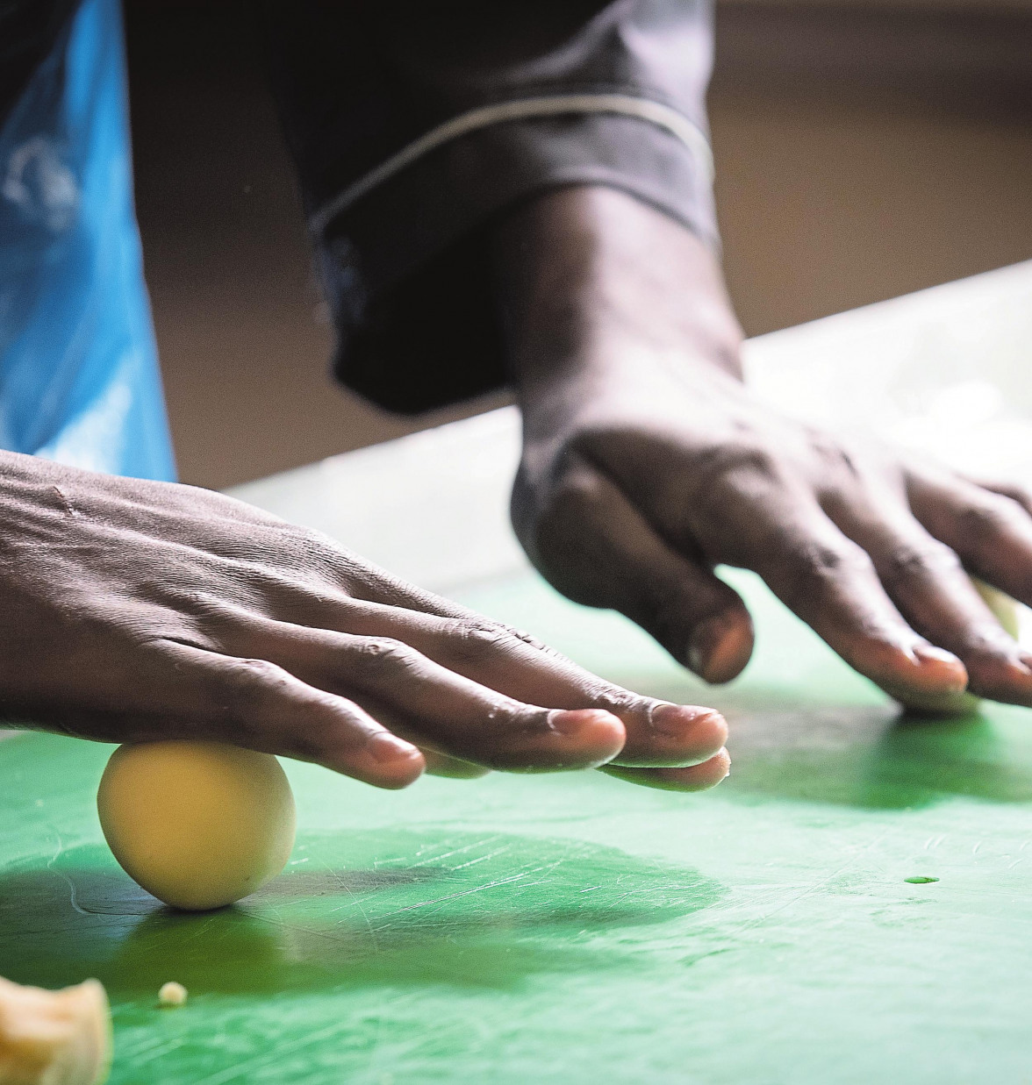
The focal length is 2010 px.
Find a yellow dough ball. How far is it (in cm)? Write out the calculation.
Position in the image: (197, 820)
Endpoints: (96, 795), (292, 845)
Size in the image = √((292 - 96)² + (845 - 795)²) = 202 px
Actual size ≈ 4.5 cm
Depth = focal length × actual size / size in the image = 2010 × 4.5 / 202 = 44.8 cm
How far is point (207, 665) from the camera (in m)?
0.444
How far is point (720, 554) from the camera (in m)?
0.594
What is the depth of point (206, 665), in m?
0.444
